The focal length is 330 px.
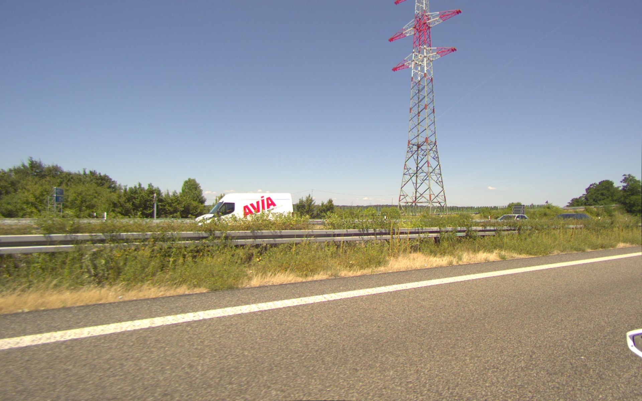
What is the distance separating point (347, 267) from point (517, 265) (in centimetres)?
438

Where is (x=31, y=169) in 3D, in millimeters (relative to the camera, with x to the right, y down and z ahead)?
(-36097, -3996, 40772)

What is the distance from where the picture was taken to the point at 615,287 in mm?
6207

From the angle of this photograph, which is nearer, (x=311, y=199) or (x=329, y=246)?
(x=329, y=246)

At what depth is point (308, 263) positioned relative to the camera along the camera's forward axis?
707 centimetres

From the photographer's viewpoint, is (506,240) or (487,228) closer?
(506,240)

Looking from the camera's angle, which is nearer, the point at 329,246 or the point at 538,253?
the point at 329,246

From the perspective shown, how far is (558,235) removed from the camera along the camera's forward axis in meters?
12.8

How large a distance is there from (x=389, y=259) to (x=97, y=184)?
4795 cm

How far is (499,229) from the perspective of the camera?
490 inches

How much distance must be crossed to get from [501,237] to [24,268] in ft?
41.9

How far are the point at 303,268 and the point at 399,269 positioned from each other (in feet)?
7.01

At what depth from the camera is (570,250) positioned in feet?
37.1

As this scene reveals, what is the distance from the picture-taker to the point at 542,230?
13.5 meters

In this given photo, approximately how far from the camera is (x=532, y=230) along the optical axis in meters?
13.3

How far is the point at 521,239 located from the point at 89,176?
50546mm

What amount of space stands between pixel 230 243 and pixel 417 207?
59.8m

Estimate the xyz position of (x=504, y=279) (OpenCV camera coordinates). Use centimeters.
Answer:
(364, 149, 663)

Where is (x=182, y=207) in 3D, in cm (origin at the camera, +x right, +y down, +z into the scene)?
(-1806, 49, 4228)

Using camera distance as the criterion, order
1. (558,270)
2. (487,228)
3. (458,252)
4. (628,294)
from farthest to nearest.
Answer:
(487,228) > (458,252) > (558,270) > (628,294)

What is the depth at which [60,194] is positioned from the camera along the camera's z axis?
1345 inches

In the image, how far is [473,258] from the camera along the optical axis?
921 cm

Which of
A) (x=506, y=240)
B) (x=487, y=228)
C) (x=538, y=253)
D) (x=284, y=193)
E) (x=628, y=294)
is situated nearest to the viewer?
(x=628, y=294)
